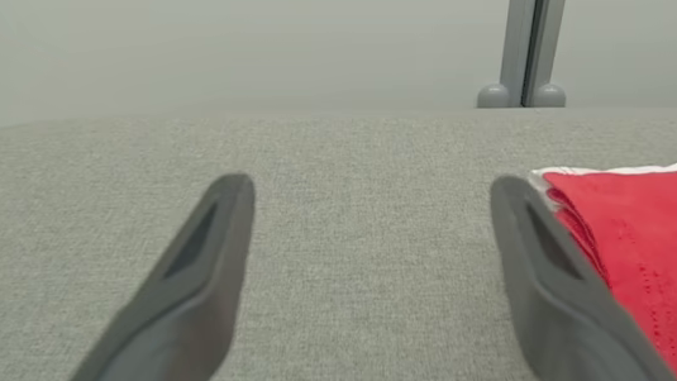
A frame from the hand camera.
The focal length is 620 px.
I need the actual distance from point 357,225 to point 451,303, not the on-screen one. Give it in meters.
0.074m
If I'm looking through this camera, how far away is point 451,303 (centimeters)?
28.6cm
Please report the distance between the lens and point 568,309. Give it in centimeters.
7.6cm
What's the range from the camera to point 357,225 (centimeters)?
33.8cm
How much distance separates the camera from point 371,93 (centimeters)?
78.3cm
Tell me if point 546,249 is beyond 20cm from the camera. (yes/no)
no
